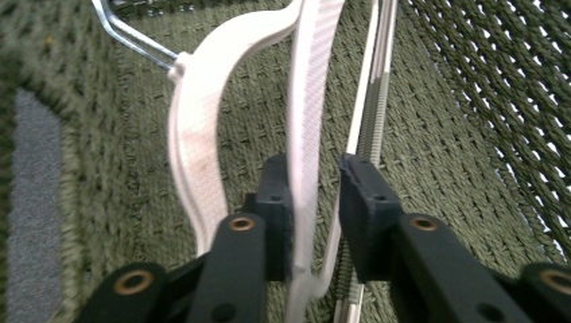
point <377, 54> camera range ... 9.5 inches
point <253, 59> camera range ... 9.1 inches
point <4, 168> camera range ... 3.2 inches
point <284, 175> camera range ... 3.5 inches
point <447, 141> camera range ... 8.6 inches
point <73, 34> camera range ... 5.8 inches
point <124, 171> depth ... 7.2 inches
